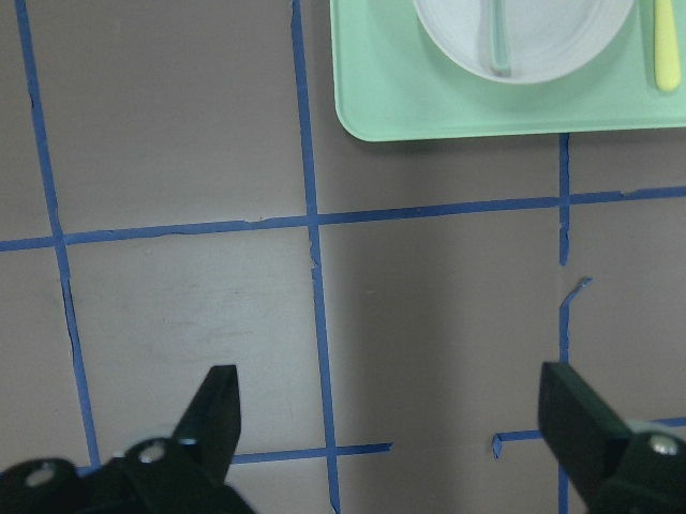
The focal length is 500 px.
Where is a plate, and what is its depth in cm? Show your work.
Location: (557, 32)
Endpoints: (434, 42), (610, 42)
Size in the image = 610 − 434 = 176 px
Physical size ≈ 15.5 cm
Distance = focal length × physical size / size in the image = 500 × 15.5 / 176 = 44.0 cm
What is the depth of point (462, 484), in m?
0.520
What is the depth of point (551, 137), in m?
0.467
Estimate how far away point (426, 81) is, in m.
0.454
